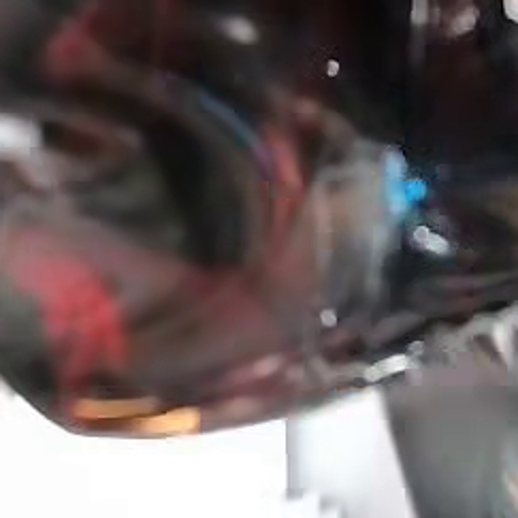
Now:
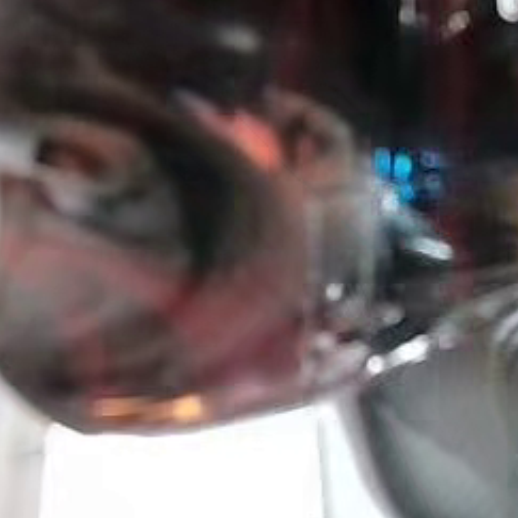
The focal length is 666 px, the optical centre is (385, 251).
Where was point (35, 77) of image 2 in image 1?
moved
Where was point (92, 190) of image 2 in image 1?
moved
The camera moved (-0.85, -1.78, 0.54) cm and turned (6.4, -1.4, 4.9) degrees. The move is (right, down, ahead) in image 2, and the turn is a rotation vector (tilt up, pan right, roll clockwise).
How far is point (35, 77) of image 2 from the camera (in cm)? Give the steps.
Same point in image 1: it moved, so can't triangulate
Depth ≈ 8.0 cm
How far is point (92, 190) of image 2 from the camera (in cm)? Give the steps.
Same point in image 1: it moved, so can't triangulate
Depth ≈ 8.5 cm
